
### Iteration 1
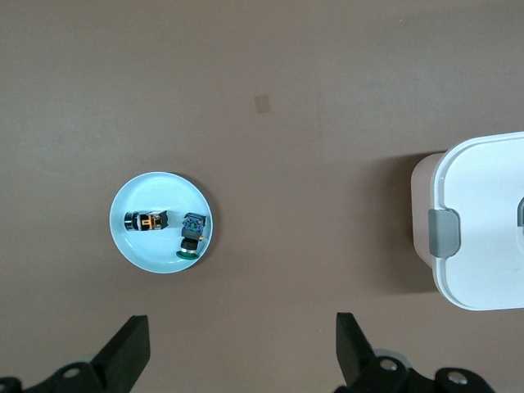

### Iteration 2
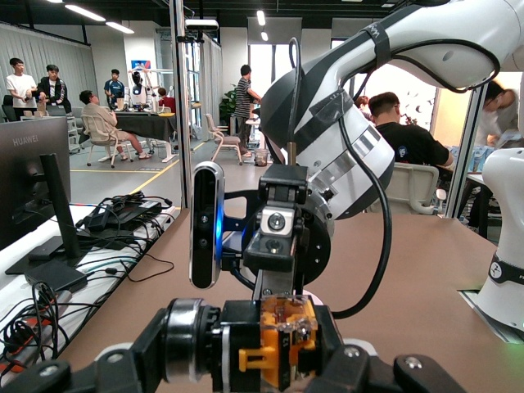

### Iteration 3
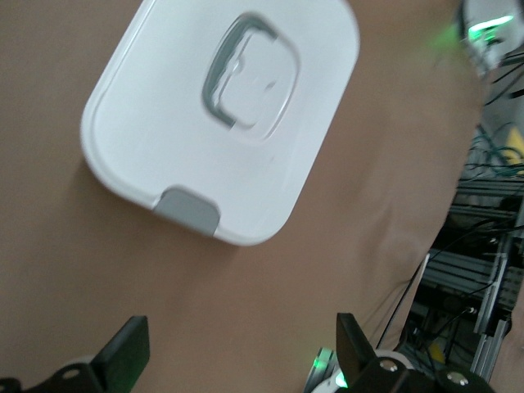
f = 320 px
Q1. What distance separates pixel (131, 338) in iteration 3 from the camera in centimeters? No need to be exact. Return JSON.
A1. {"answer_cm": 13}

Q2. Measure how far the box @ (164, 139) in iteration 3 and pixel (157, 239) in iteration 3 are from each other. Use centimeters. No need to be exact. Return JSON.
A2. {"answer_cm": 20}

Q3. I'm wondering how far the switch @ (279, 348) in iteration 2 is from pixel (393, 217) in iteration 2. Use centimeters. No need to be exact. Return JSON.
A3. {"answer_cm": 145}

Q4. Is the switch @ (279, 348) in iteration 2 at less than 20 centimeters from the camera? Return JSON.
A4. {"answer": true}

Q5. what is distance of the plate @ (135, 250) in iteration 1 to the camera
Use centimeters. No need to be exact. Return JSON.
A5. {"answer_cm": 58}

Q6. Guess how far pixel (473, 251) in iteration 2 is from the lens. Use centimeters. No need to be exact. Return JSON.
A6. {"answer_cm": 113}

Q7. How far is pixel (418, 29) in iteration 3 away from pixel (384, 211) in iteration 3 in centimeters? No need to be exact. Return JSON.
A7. {"answer_cm": 42}

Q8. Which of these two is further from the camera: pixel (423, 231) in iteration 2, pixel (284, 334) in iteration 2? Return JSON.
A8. {"answer": "pixel (423, 231) in iteration 2"}

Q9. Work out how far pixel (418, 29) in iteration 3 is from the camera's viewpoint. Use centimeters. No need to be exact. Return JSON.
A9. {"answer_cm": 71}

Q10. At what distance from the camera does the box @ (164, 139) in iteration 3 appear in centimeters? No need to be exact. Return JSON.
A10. {"answer_cm": 30}

